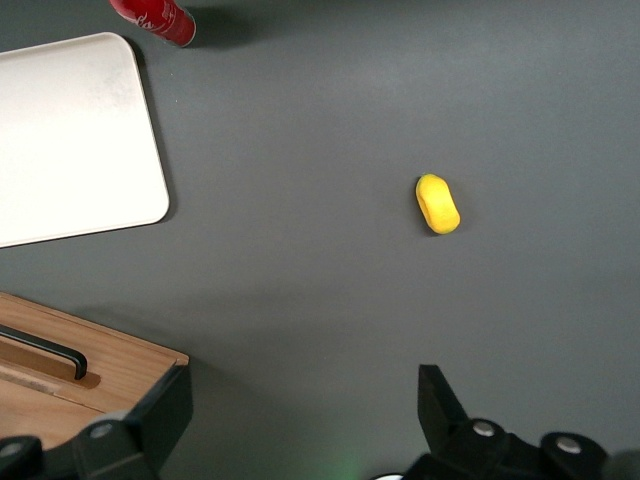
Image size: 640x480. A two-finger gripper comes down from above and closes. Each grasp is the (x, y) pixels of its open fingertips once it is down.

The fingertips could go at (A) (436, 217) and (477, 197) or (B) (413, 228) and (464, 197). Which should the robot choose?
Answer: B

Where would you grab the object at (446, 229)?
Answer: [[413, 212], [455, 196]]

